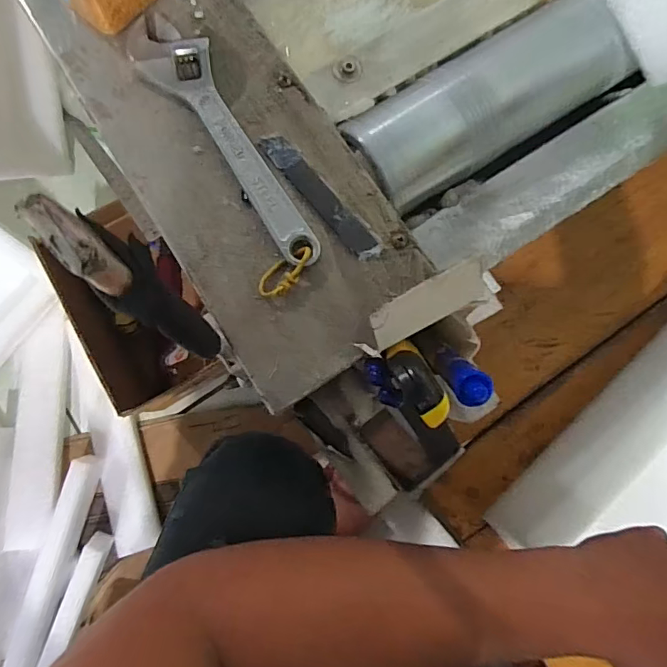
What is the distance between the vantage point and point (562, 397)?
2.015 ft

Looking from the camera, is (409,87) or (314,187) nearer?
(314,187)

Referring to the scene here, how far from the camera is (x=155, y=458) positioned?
88.2 cm

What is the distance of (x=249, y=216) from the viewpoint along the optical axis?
289mm

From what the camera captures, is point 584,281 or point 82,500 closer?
point 584,281

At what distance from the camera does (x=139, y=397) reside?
755mm

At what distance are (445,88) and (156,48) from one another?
0.193 meters

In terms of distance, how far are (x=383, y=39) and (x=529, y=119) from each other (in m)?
0.119

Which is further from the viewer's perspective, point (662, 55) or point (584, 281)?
point (584, 281)

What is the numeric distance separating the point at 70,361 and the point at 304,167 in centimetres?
74.4

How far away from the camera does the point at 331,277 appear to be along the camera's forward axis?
29.0 cm

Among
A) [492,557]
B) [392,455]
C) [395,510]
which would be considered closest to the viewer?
[492,557]

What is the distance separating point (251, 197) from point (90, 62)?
149 millimetres

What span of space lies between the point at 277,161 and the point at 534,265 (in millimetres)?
441

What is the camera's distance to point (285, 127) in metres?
0.296

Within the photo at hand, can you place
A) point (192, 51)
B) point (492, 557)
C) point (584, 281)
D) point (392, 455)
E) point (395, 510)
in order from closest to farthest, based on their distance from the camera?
point (192, 51) < point (492, 557) < point (584, 281) < point (392, 455) < point (395, 510)

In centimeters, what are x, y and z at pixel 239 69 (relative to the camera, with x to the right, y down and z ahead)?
(-6.2, -17.3, 29.5)

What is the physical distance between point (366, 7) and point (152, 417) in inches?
30.06

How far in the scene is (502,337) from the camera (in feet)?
2.007

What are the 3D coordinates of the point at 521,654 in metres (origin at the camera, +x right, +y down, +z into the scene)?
(0.102, 0.176, 0.302)

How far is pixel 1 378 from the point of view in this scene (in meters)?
0.842

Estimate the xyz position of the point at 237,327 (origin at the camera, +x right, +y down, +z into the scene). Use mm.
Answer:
(-58, -5, 283)

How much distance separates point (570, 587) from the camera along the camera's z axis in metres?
0.319
